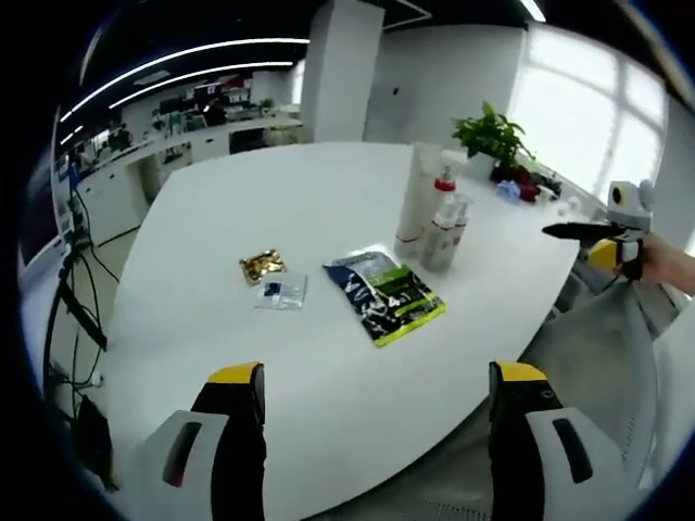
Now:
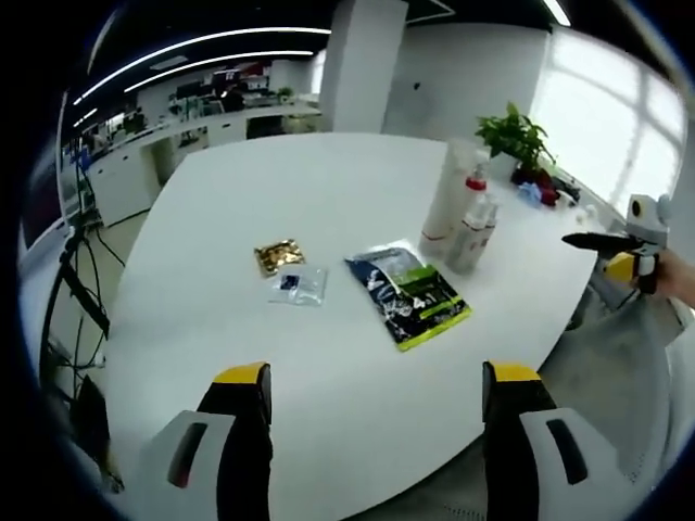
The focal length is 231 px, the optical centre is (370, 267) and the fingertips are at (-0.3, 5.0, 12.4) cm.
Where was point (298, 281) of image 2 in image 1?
[280, 288]
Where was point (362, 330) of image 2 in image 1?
[341, 331]
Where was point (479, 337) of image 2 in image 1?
[455, 330]
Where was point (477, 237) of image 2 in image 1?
[448, 236]
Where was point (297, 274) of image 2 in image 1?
[278, 281]
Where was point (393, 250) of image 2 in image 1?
[369, 254]
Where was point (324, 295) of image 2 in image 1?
[304, 299]
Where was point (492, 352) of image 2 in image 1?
[471, 345]
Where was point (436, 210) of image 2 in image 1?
[407, 213]
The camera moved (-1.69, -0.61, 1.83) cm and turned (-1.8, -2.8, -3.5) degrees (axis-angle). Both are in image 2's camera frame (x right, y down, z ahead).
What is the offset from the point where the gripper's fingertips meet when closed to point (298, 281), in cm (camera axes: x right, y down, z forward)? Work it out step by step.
Same point in image 1: (280, 288)
Lens distortion: small
Without the rotation = (280, 288) rotated by (1.8, 2.8, 3.5) degrees = (292, 275)
Disparity in x = 292 - 298 = -6 px, too small to triangulate
Depth by eye ≈ 28.0 cm
Right of the camera ≈ -9.0 cm
Down from the camera ≈ 1.8 cm
Offset = (right, down, depth) - fingertips = (-9.0, 1.8, 28.0) - (-0.3, 5.0, 12.4) = (-8.7, -3.2, 15.6) cm
Would closing now pinch that exact spot? no
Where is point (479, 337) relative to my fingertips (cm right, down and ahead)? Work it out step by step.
Same point in image 1: (455, 330)
Lens distortion: too large to triangulate
Depth by eye ≈ 25.6 cm
Right of the camera ≈ 13.6 cm
Down from the camera ≈ 8.7 cm
Offset = (right, down, depth) - fingertips = (13.6, 8.7, 25.6) - (-0.3, 5.0, 12.4) = (13.9, 3.7, 13.2) cm
Would closing now pinch that exact spot? no
